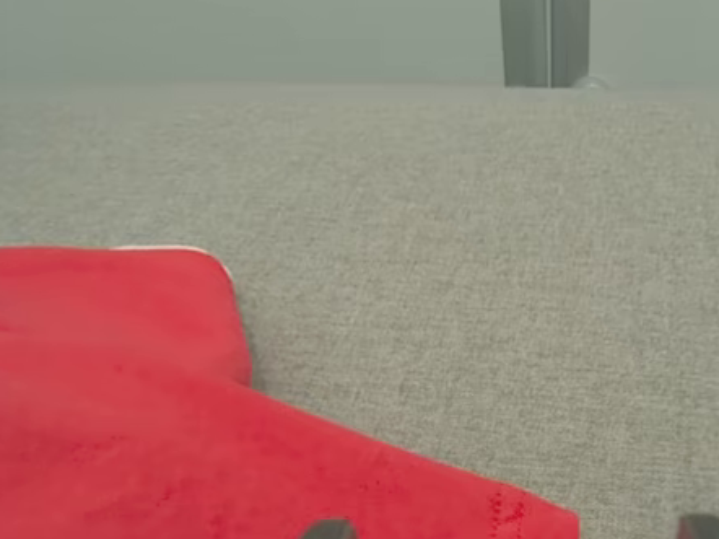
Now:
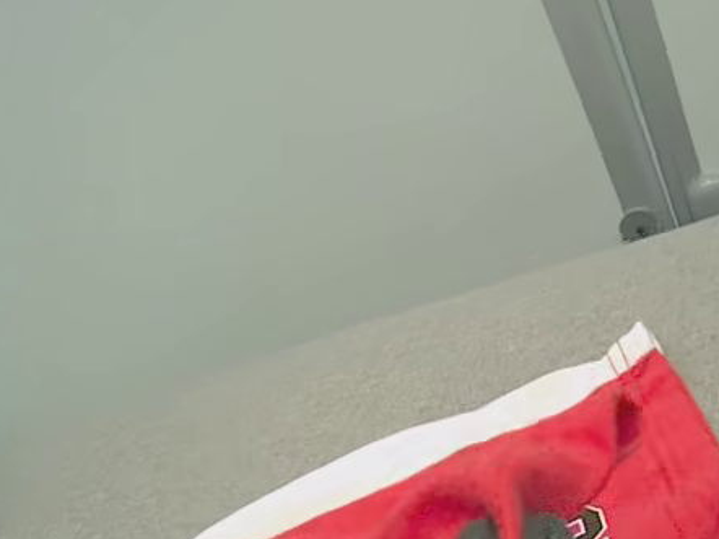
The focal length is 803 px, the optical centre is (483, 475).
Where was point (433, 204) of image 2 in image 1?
[313, 2]
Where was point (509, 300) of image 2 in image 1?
[400, 92]
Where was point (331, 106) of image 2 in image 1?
out of view
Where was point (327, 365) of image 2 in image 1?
[183, 100]
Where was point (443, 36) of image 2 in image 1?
out of view
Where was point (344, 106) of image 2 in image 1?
out of view
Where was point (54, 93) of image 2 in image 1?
out of view
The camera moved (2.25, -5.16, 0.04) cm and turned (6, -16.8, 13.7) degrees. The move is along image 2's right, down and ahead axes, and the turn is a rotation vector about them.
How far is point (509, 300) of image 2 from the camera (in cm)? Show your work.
Same point in image 1: (400, 92)
Lens distortion: small
Without the rotation = (400, 92) rotated by (-6, 16.8, -13.7) degrees = (558, 193)
Disparity in y = 193 - 300 = -107 px
Pixels from centre = 193 - 475 = -282 px
Depth = (focal length * move down - pixels from centre * move ahead) / disparity = (803 * (-5.16) - (-282) * 0.04) / (-107) = (-4143.48 - (-11.28)) / (-107) = -4132.2 / (-107) = 38.6 cm
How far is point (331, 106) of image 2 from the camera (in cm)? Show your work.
Same point in image 1: out of view, so can't triangulate
Depth: about 61.5 cm
